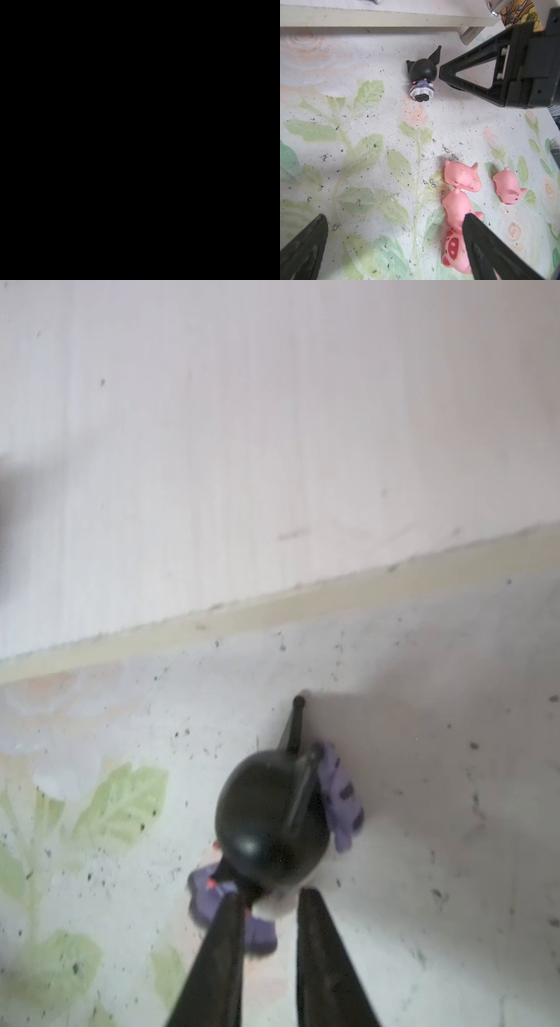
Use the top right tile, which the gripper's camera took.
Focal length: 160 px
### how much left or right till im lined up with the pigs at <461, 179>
7.7 centimetres right

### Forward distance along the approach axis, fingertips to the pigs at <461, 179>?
7.8 centimetres

